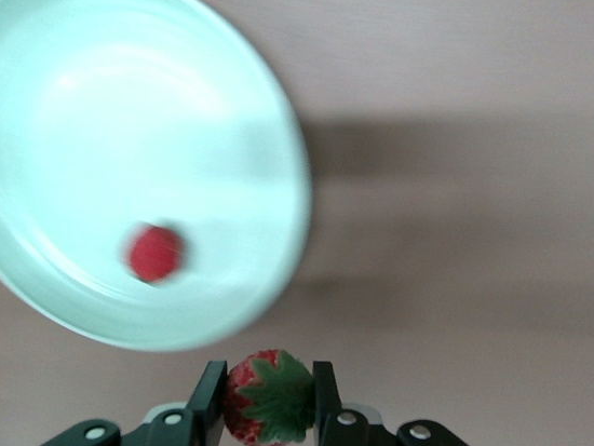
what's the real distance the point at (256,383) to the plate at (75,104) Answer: 17.4 cm
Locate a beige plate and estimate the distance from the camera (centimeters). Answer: not in the image
